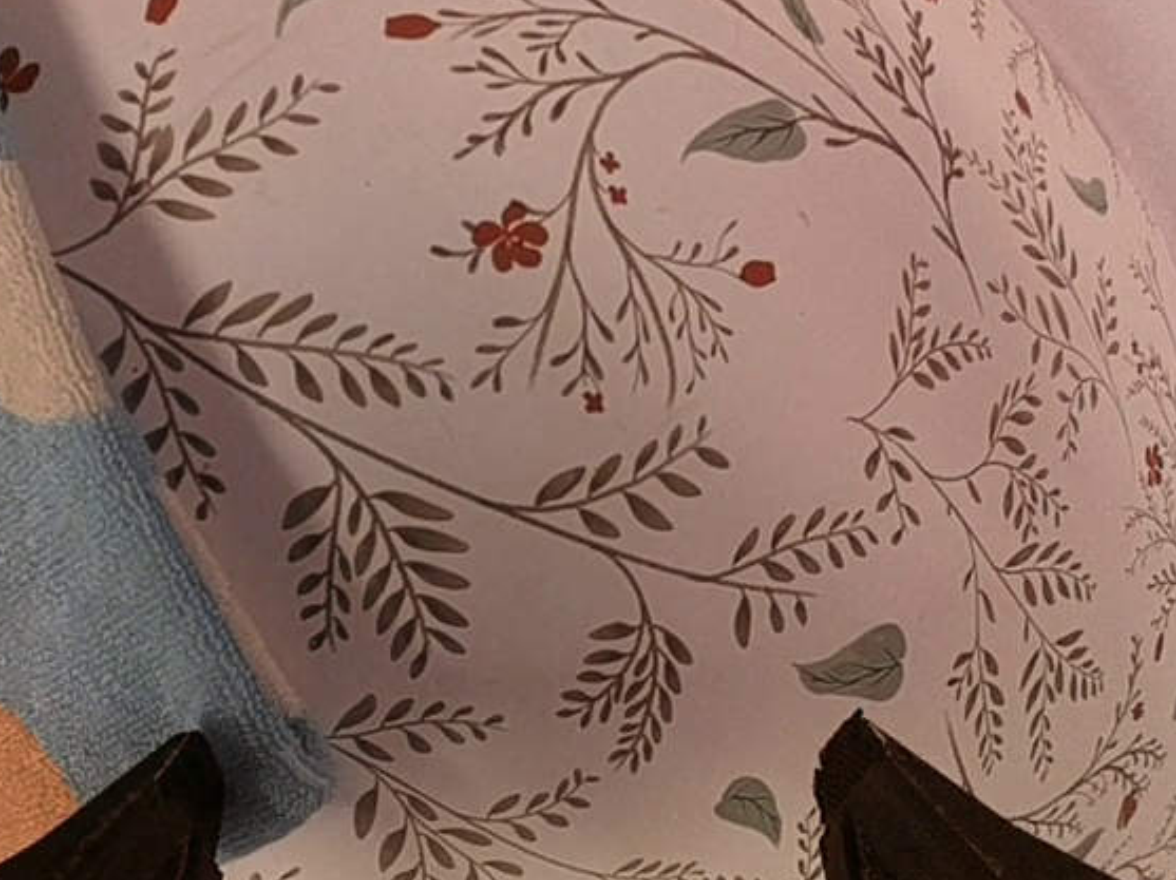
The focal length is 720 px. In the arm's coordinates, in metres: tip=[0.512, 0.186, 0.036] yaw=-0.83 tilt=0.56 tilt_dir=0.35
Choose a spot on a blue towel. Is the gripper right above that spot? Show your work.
Blue towel: at (36, 623)
Going straight down, the gripper lands at: (484, 714)
Gap right in the picture ≈ -0.072 m
Gap up in the picture ≈ 0.021 m
Picture right, in the arm's axes = (cos(yaw), sin(yaw)) = (cos(-0.83), sin(-0.83)) = (0.675, -0.738)
Picture up, in the arm's axes = (-sin(yaw), cos(yaw)) = (0.738, 0.675)
Move = gap right × picture right + gap up × picture up = -0.072 × (0.675, -0.738) + 0.021 × (0.738, 0.675) = (-0.033, 0.067) m
Target = tip + move = (0.512, 0.186) + (-0.033, 0.067) = (0.479, 0.253) m
Length of the move = √((-0.033)² + 0.067²) = 0.075 m
Lined up (within 0.02 m)? 0.075 ≥ 0.02, so no
